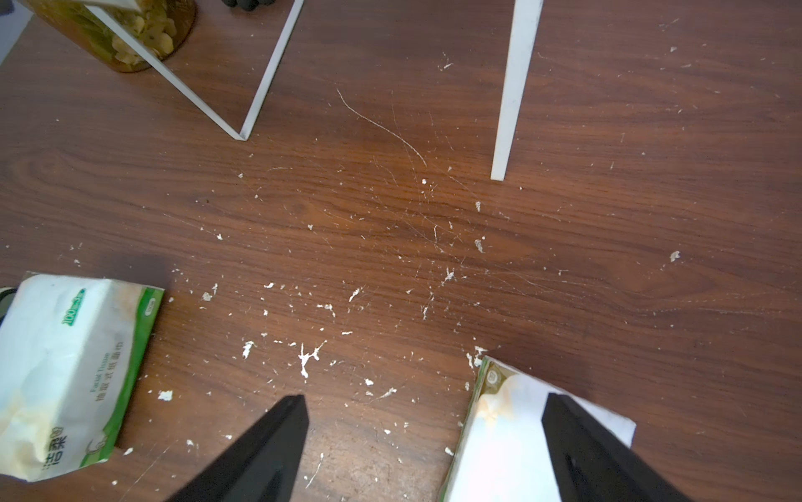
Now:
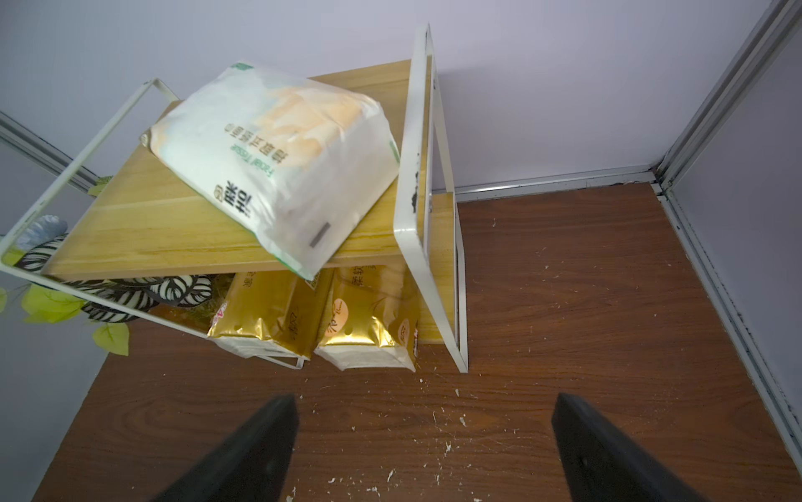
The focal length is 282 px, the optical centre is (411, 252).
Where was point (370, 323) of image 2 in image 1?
out of view
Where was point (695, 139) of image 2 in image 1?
out of view
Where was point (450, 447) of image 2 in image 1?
[452, 275]
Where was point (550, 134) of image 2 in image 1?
out of view
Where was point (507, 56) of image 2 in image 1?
out of view
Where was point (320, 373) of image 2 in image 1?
[273, 149]
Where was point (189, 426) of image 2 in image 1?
[85, 187]
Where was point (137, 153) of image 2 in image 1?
out of view
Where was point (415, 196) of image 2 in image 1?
out of view
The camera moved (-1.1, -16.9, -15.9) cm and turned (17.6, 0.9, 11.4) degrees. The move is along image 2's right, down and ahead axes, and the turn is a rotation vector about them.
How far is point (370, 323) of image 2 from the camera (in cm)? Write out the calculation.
In image 1: out of view, so can't triangulate
Depth ~ 22.8 cm
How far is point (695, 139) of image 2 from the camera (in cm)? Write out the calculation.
In image 1: out of view, so can't triangulate
Depth ~ 48.8 cm
